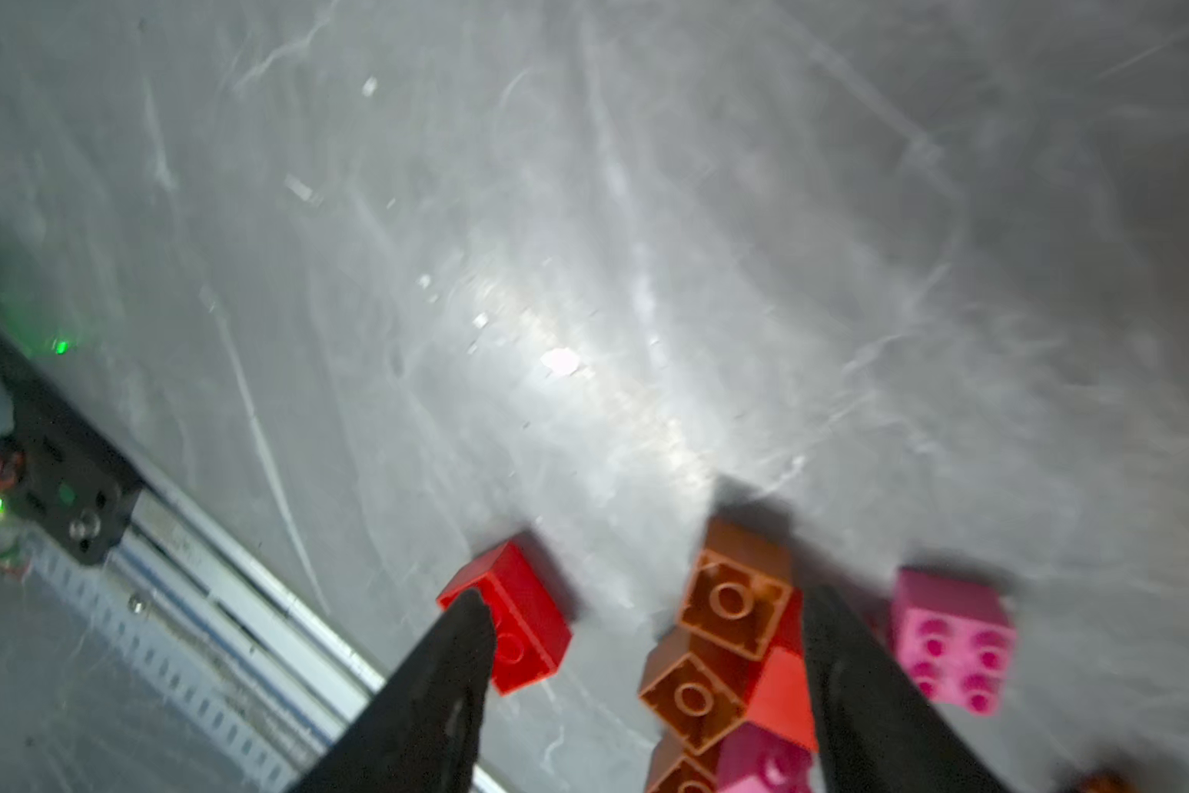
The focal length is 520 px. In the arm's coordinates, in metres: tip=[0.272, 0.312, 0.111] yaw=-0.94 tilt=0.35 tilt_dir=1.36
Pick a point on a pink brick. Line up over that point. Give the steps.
Pink brick: pixel (953, 637)
Going straight down, the gripper lands at: (705, 416)
Error right in the image ≈ 0.082 m
Error up in the image ≈ -0.055 m
Image right, in the arm's axes = (cos(yaw), sin(yaw)) = (cos(-0.94), sin(-0.94)) = (0.590, -0.808)
Image up, in the arm's axes = (-sin(yaw), cos(yaw)) = (0.808, 0.590)
Move = error right × image right + error up × image up = 0.082 × (0.590, -0.808) + (-0.055) × (0.808, 0.590) = (0.004, -0.099) m
Goal = tip + move = (0.272, 0.312) + (0.004, -0.099) = (0.276, 0.213) m
Length of the move = √(0.004² + (-0.099)²) = 0.099 m
Already lined up (within 0.02 m)? 0.099 ≥ 0.02, so no
